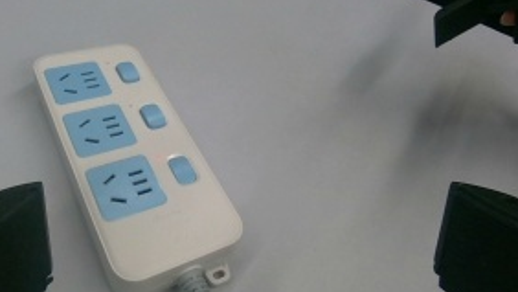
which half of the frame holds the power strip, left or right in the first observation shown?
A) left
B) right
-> A
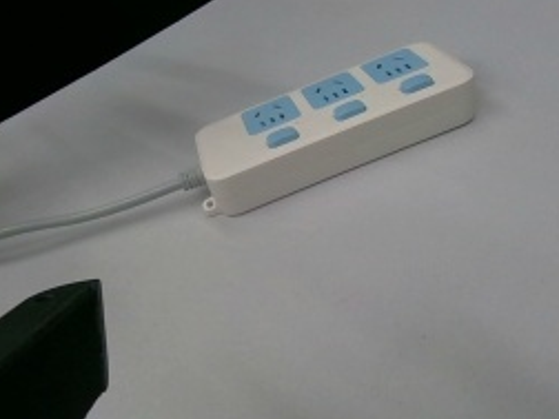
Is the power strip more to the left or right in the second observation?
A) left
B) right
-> B
